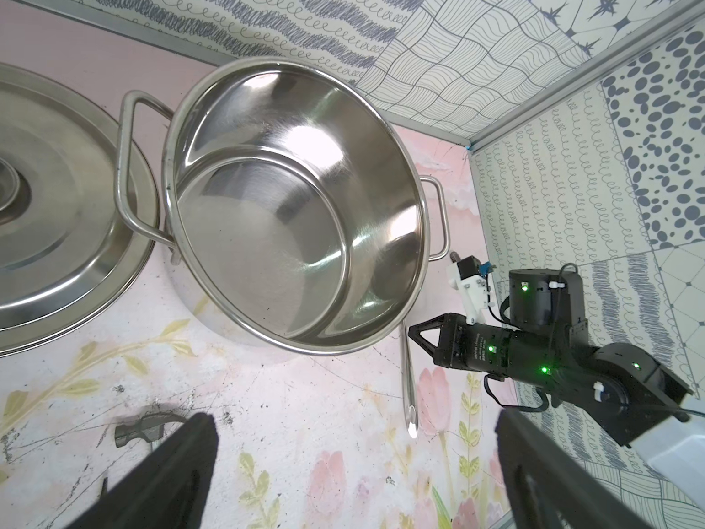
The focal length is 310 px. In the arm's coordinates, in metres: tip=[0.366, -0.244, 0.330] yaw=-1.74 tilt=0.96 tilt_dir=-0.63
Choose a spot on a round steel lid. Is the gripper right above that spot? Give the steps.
Round steel lid: at (34, 254)
Going straight down, the gripper lands at: (204, 392)
Offset right in the picture: about -0.163 m
Offset up in the picture: about 0.112 m
Picture right, in the arm's axes = (cos(yaw), sin(yaw)) = (cos(-1.74), sin(-1.74)) = (-0.168, -0.986)
Picture up, in the arm's axes = (-sin(yaw), cos(yaw)) = (0.986, -0.168)
Move = offset right * picture right + offset up * picture up = -0.163 * (-0.168, -0.986) + 0.112 * (0.986, -0.168) = (0.138, 0.142) m
Target = tip + move = (0.366, -0.244) + (0.138, 0.142) = (0.504, -0.102) m
Distance to move = sqrt(0.138^2 + 0.142^2) = 0.198 m
Lined up (within 0.02 m)? 0.198 >= 0.02, so no
